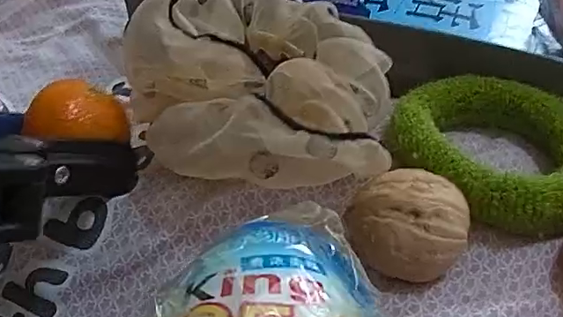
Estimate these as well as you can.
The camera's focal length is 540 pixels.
> Poking the walnut at column 408, row 220 so it moves away from the image's vertical centre line: right or left side?
left
> Moving the walnut at column 408, row 220 the greatest distance sideways to touch a side border, which border, left or right, would it touch?
left
